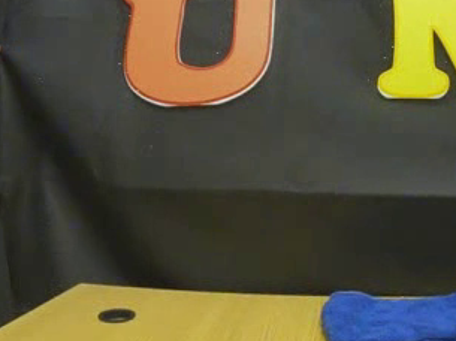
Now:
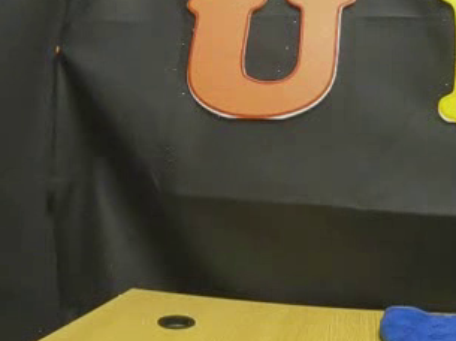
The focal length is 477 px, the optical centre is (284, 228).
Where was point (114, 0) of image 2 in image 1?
out of view
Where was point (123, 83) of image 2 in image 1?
[62, 78]
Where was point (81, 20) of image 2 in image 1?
[21, 18]
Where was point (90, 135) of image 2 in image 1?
[34, 132]
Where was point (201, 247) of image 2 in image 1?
[144, 239]
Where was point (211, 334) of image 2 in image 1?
[151, 326]
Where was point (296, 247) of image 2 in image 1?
[238, 234]
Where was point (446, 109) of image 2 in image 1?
[386, 86]
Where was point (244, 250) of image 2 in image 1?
[187, 240]
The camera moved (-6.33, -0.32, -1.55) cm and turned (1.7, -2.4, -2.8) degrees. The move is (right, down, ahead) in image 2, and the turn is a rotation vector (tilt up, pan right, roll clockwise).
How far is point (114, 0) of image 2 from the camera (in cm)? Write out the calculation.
In image 1: out of view, so can't triangulate
Depth: about 85.0 cm
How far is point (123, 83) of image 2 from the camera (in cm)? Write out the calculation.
In image 1: (62, 78)
Lens distortion: too large to triangulate
Depth: about 85.0 cm
